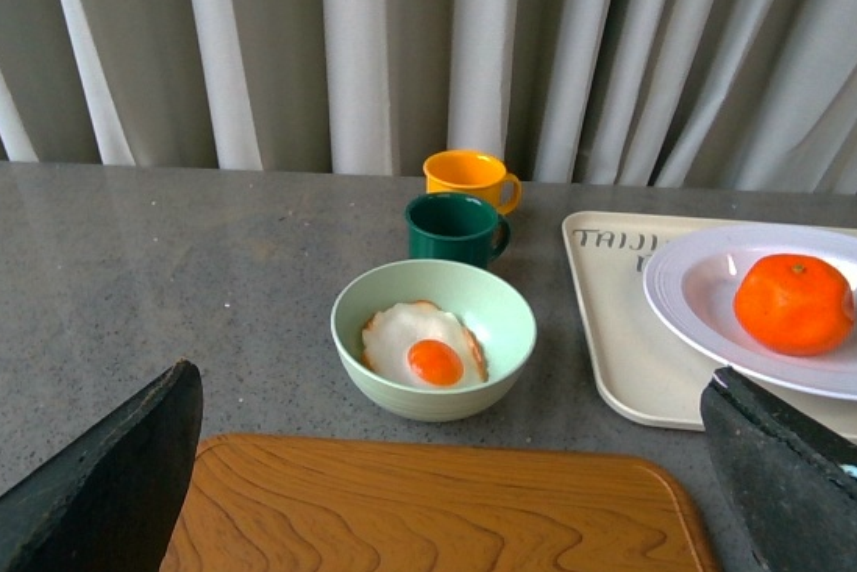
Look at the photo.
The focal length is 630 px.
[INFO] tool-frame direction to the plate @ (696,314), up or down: down
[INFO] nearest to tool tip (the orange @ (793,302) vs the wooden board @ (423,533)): the wooden board
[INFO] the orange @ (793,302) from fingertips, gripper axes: 26.3 cm to the right / 16.7 cm down / 26.6 cm forward
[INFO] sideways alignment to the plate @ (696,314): 22.7 cm to the right
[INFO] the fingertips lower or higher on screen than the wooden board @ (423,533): higher
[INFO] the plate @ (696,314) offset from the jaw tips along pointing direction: 31.1 cm
